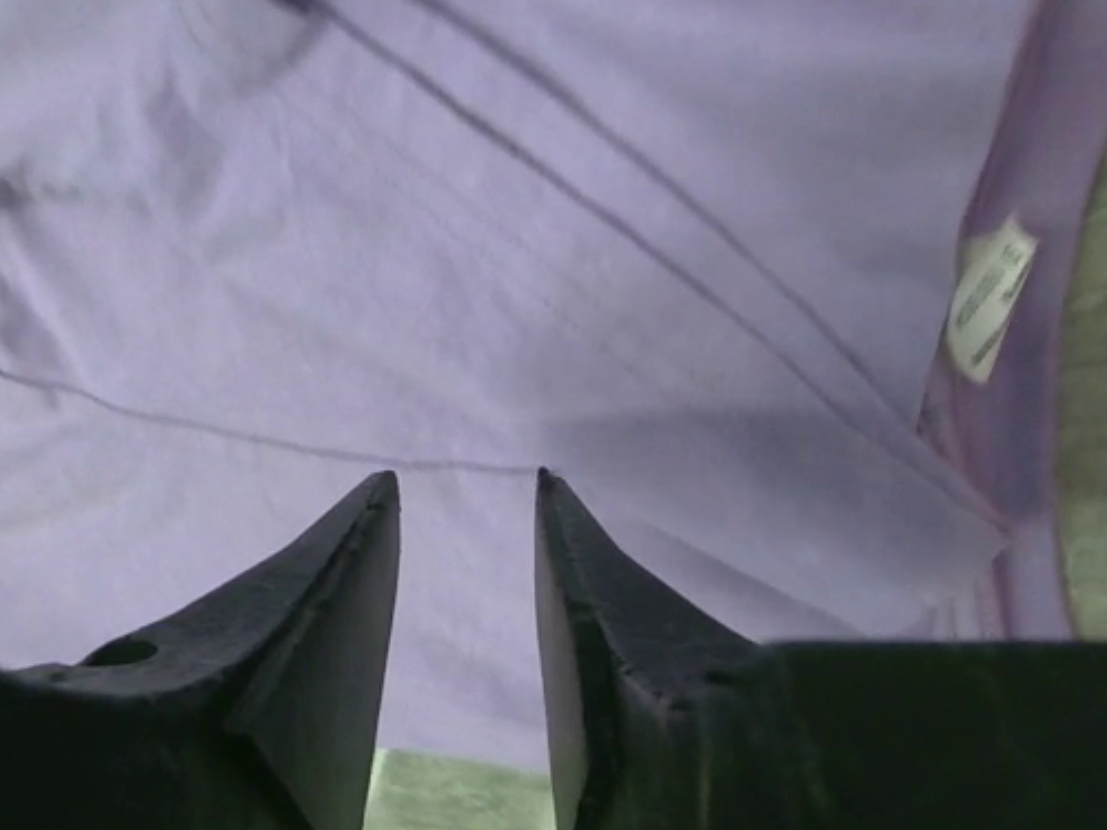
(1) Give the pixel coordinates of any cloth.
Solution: (431,194)
